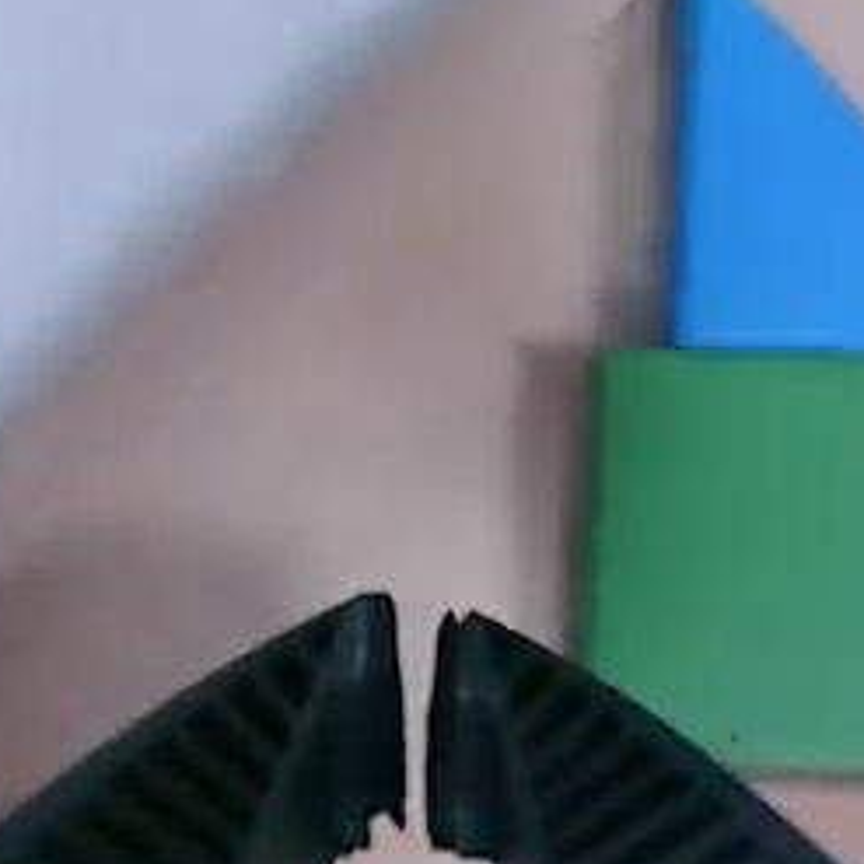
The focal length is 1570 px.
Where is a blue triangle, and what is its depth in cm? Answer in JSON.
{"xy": [813, 239], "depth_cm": 13.1}
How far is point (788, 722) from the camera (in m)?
0.134
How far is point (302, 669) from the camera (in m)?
0.115
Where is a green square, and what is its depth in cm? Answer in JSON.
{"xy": [806, 512], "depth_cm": 13.2}
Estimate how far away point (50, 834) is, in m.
0.097
